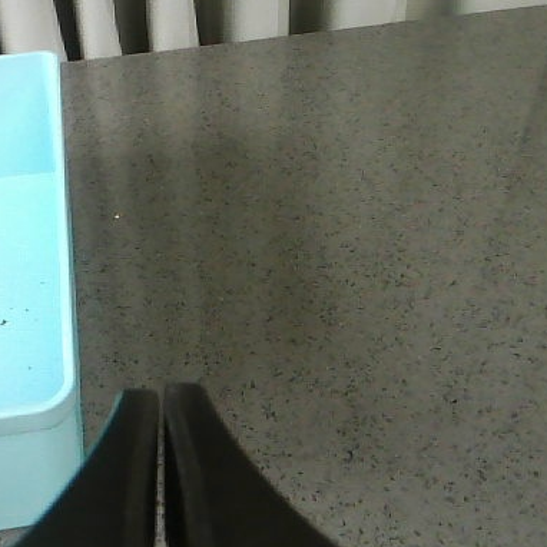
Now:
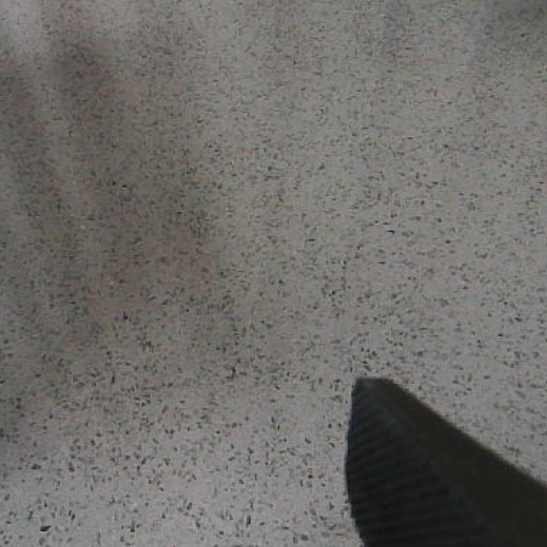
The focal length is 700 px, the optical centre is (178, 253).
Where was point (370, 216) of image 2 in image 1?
[496, 337]
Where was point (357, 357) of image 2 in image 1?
[473, 465]
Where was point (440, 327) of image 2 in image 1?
out of view
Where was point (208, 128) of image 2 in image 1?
[346, 230]
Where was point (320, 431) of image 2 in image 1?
[430, 527]
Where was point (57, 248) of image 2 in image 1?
[197, 313]
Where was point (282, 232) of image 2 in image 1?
[409, 337]
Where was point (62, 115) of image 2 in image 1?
[212, 197]
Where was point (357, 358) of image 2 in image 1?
[472, 466]
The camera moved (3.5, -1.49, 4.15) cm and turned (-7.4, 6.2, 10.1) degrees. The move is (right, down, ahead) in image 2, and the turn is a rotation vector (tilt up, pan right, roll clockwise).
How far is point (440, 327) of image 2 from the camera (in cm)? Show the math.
Same point in image 1: out of view, so can't triangulate
Depth by eye ≈ 34.3 cm
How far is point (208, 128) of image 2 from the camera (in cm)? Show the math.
Same point in image 1: (346, 230)
Lens distortion: small
With the camera's turn undone = (346, 230) rotated by (7.4, -6.2, -10.1) degrees = (255, 118)
Disparity in x = 255 − 208 = 47 px
Pixels from centre = 255 − 178 = 77 px
Depth = (focal length × move right − pixels from centre × move ahead) ÷ disparity = (700 × 3.5 − 77 × 4.15) ÷ 47 = (2450 − 319.55) ÷ 47 = 2130.45 ÷ 47 = 45.3 cm
